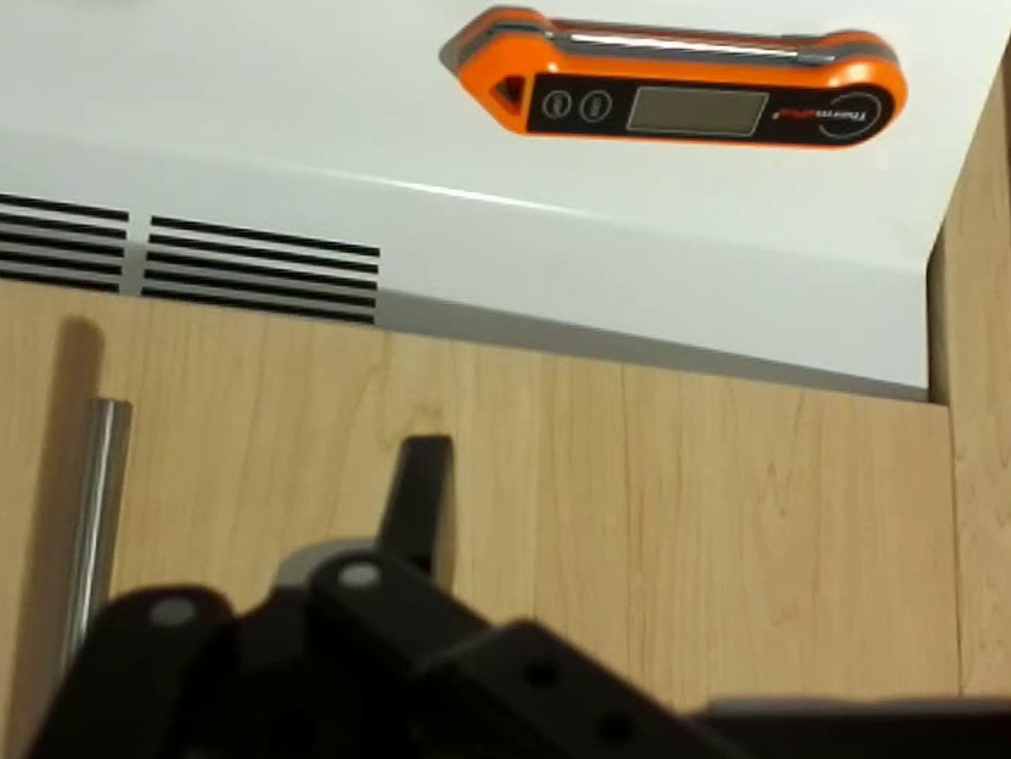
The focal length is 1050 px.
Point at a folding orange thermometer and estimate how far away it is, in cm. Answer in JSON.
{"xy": [565, 75], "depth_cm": 34.1}
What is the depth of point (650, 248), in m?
0.440
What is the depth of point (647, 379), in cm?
42.0
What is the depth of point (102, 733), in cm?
9.0
